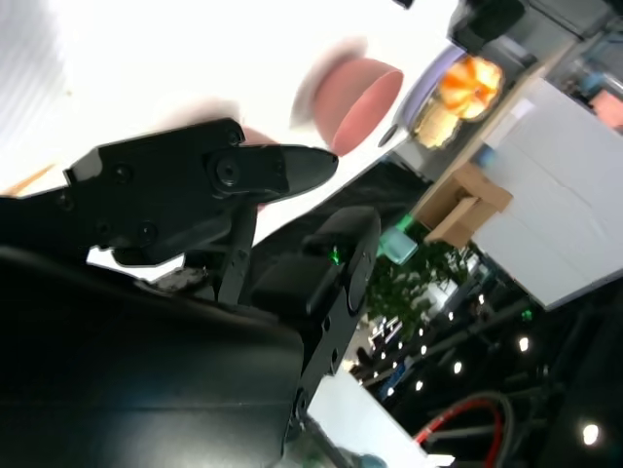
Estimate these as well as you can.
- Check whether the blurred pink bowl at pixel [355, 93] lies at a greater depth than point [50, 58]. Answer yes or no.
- Yes
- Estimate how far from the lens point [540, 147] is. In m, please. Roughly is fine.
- Point [540, 147] sits about 1.85 meters away.
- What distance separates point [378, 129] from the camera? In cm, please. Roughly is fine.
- The depth is 69 centimeters.
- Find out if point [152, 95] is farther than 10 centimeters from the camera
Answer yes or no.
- Yes
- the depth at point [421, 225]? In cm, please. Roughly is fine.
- Its depth is about 213 centimeters.
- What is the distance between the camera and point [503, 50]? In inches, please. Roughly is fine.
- Around 58 inches.
